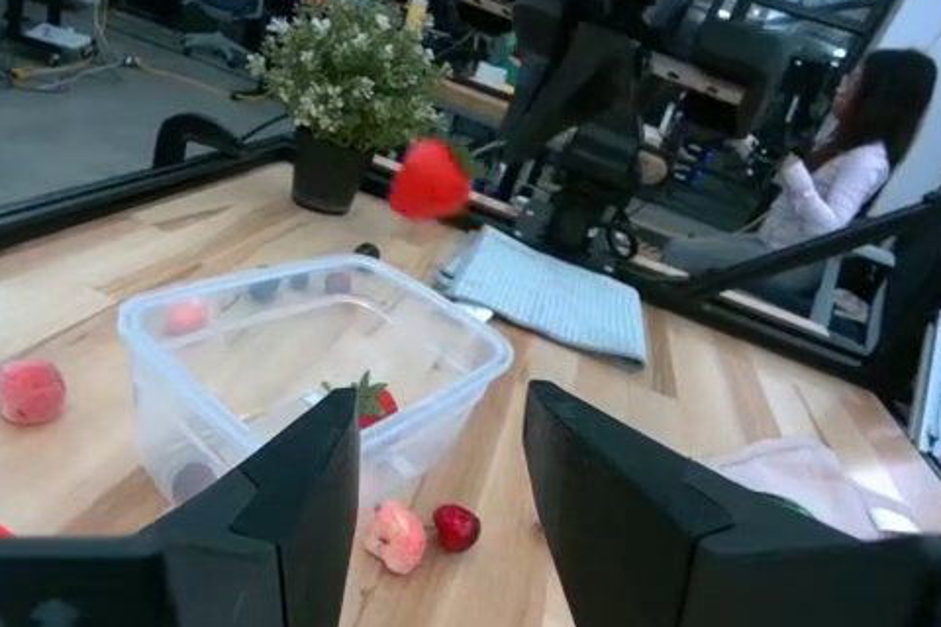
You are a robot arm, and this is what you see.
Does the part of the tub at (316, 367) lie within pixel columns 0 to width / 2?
yes
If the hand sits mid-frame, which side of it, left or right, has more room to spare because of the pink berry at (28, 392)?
right
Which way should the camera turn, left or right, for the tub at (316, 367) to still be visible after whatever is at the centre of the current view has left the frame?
left
